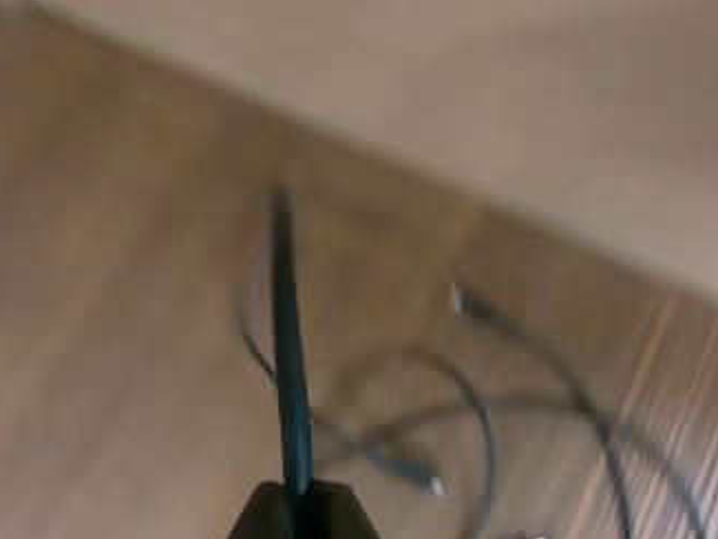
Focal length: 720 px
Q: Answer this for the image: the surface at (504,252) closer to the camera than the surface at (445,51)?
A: nope
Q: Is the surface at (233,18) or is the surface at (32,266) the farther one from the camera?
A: Of the surface at (233,18) and the surface at (32,266), the one farther from the camera is the surface at (32,266).
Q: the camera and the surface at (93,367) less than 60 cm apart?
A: yep
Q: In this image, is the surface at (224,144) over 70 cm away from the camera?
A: nope
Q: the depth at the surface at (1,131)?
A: The surface at (1,131) is at a depth of 48.9 cm.
